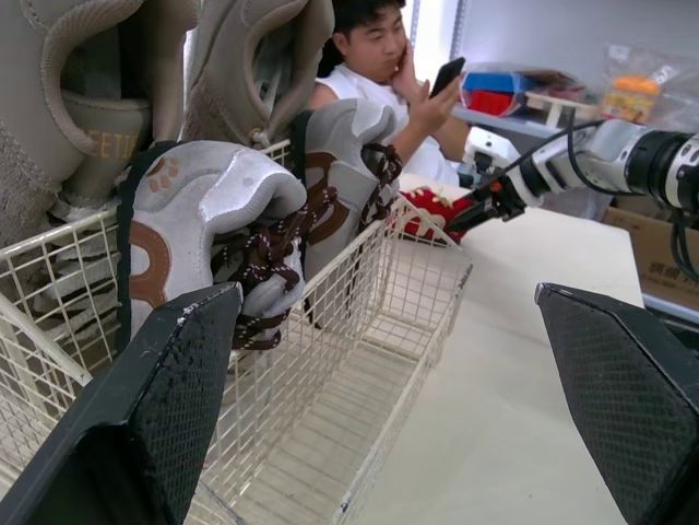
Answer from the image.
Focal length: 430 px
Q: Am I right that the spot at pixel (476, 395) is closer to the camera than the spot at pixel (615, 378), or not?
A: no
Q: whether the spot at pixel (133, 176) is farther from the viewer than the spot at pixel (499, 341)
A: no
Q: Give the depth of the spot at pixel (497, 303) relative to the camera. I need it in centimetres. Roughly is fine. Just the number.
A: 48
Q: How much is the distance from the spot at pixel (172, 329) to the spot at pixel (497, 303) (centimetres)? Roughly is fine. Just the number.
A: 46
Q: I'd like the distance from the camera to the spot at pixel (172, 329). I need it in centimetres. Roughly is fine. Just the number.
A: 7
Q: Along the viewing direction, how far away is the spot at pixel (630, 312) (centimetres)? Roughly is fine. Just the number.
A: 7
